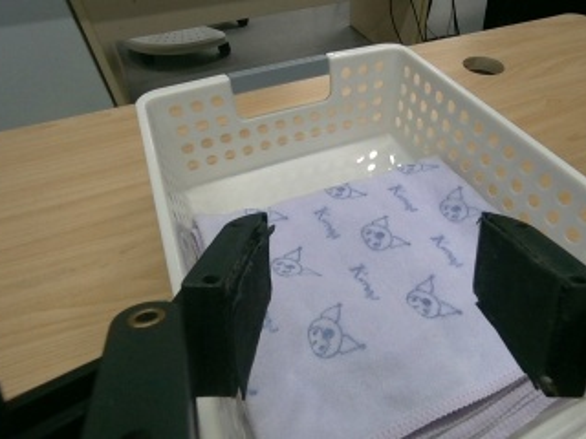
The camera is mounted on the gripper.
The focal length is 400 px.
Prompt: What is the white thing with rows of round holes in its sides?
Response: It is a plastic basket.

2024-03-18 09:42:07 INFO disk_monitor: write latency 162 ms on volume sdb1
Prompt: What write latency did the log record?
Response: 162 ms

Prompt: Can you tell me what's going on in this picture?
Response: A gripper with black jaws is held over a white plastic basket containing pale lavender cloth printed with blue cartoon faces, on a wooden desk.

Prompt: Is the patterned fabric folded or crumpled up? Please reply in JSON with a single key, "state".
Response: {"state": "folded"}

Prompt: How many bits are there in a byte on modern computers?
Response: Eight bits

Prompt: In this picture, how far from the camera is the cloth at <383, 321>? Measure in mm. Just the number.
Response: 207

